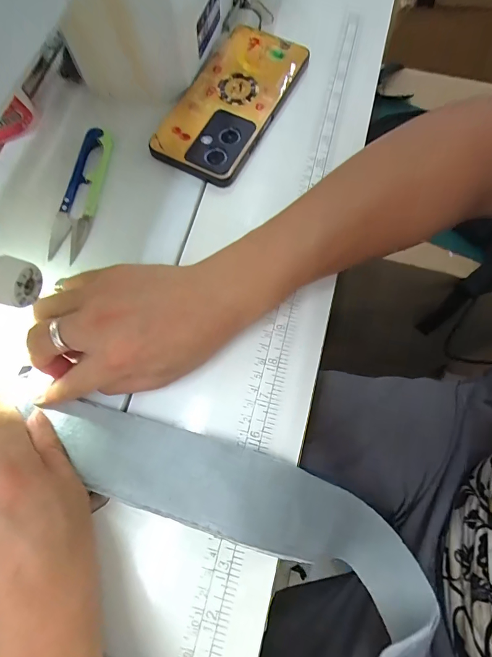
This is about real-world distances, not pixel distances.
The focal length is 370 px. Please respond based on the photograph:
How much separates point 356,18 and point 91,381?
0.38 meters

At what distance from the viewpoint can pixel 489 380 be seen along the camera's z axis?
41.9cm

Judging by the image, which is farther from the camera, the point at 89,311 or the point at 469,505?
the point at 469,505

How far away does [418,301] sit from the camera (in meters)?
0.65

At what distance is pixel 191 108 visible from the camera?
310 millimetres

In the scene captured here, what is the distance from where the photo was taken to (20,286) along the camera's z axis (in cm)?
14.2

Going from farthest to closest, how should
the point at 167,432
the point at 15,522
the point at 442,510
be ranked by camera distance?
the point at 442,510, the point at 167,432, the point at 15,522

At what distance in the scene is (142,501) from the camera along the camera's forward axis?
222 millimetres

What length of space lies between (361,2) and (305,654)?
1.893 ft

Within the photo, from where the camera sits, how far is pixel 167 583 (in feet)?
0.72

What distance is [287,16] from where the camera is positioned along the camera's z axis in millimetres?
349

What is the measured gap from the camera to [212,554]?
0.735ft

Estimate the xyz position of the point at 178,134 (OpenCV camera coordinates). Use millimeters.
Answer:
(-56, -159, 304)

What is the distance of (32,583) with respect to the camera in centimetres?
17.0

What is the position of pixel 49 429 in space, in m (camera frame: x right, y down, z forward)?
(-0.125, 0.064, 0.236)

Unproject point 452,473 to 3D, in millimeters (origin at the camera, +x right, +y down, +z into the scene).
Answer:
(210, 147, 375)

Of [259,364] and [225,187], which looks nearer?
[259,364]

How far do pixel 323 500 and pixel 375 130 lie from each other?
61.0 cm

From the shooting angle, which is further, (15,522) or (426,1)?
(426,1)

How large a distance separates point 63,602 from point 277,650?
0.941ft

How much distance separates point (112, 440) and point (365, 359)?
65.5cm

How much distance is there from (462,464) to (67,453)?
14.42 inches

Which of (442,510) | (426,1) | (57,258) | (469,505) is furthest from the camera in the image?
(426,1)
